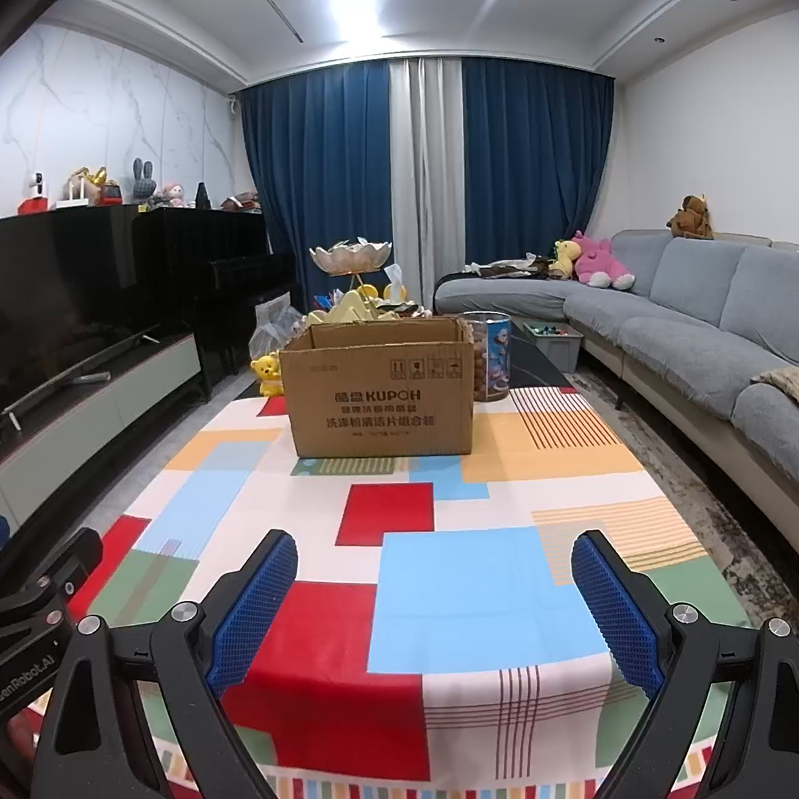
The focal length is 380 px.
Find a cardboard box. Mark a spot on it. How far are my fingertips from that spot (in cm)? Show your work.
Where the fingertips would meet: at (437, 529), depth ~ 12.9 cm
Cardboard box: at (377, 394), depth ~ 44.6 cm
Forward = object depth - fingertip depth = 44.6 - 12.9 = 31.7 cm
Right of the fingertips ~ -6.8 cm
Down from the fingertips ~ -7.2 cm
Total distance = sqrt(forward**2 + right**2 + down**2) = sqrt(31.7**2 + (-6.8)**2 + (-7.2)**2) = 33.2 cm
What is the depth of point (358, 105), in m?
2.105
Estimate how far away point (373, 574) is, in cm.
31.3
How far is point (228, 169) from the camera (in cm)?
227.5
